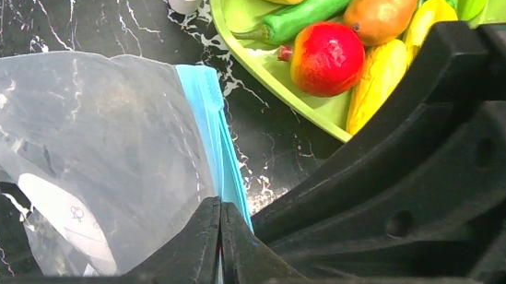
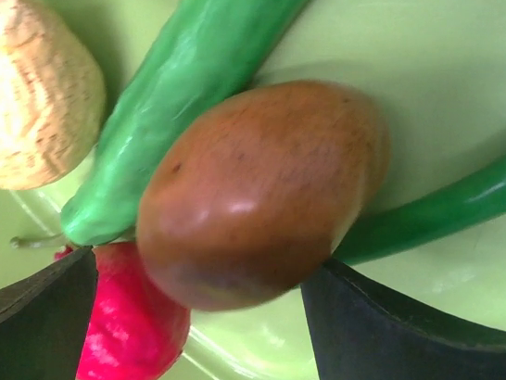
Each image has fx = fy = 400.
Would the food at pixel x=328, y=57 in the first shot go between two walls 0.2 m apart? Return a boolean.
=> True
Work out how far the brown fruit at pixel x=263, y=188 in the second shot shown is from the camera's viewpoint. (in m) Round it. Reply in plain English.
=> The brown fruit at pixel x=263, y=188 in the second shot shown sits 0.10 m from the camera.
